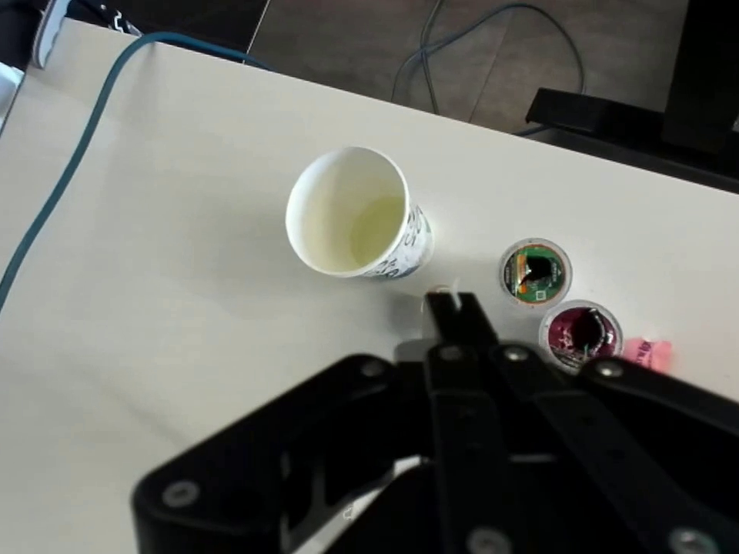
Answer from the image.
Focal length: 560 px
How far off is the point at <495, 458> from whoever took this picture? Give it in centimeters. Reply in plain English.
From the viewpoint of this photo, the point at <495, 458> is 8.8 cm away.
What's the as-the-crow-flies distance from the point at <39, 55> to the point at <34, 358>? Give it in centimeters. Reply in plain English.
The estimated distance from the point at <34, 358> to the point at <39, 55> is 36.0 cm.
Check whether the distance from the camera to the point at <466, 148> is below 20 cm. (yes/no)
no
